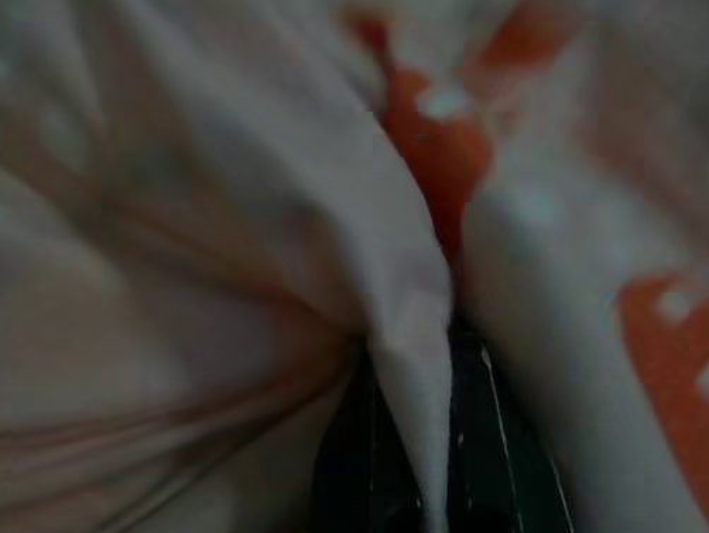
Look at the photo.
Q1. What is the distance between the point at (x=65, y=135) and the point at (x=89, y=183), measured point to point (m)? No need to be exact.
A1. 0.01

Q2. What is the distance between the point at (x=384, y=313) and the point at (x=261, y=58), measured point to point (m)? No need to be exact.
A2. 0.05

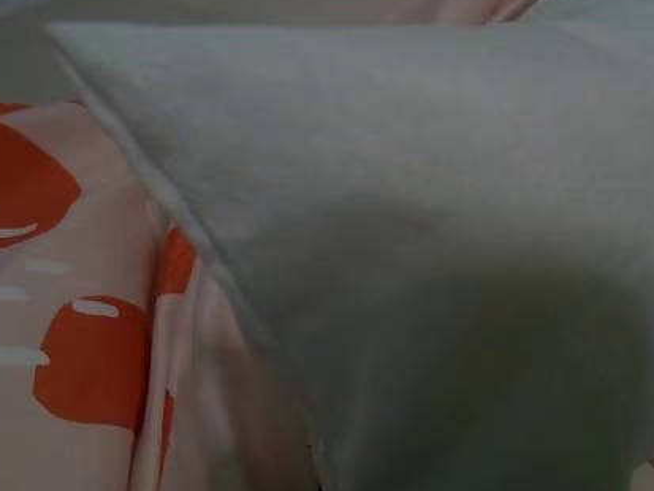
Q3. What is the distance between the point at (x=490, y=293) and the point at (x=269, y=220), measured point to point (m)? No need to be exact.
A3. 0.02

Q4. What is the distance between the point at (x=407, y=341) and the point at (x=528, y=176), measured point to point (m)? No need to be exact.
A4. 0.02

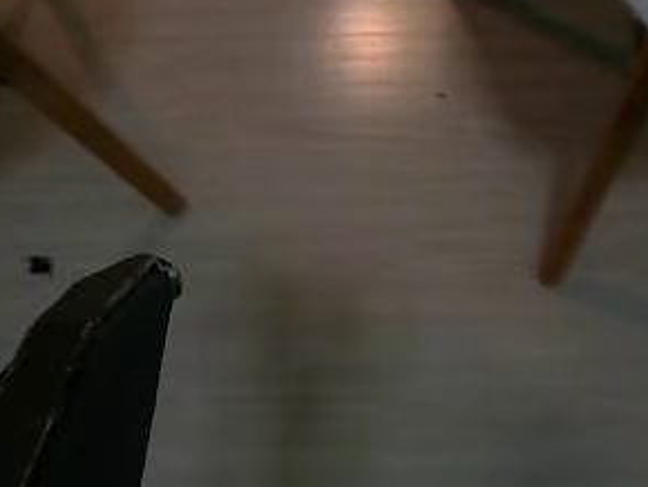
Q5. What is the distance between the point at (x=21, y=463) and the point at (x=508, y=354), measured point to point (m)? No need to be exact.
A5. 0.76

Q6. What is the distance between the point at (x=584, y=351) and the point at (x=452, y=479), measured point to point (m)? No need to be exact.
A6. 0.16

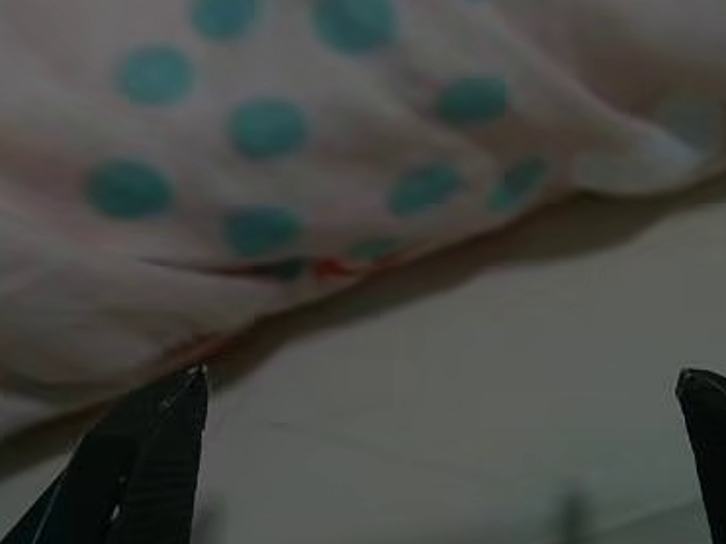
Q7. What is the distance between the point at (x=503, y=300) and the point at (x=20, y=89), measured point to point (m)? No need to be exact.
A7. 0.12

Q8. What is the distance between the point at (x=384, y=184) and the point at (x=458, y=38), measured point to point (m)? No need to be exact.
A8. 0.03

